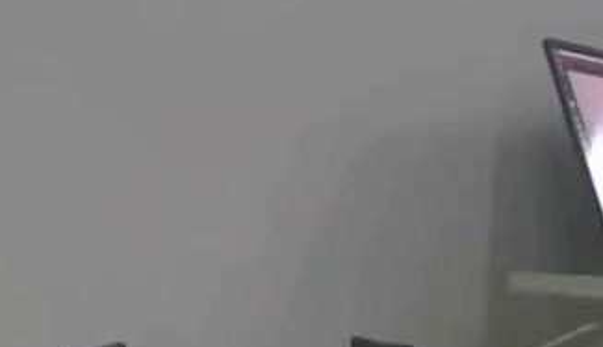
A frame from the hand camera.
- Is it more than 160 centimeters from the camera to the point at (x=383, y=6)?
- no
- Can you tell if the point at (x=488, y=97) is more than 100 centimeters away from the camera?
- no
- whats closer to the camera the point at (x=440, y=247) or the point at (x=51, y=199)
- the point at (x=51, y=199)
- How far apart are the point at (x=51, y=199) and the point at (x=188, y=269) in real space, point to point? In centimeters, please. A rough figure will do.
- approx. 14 centimeters
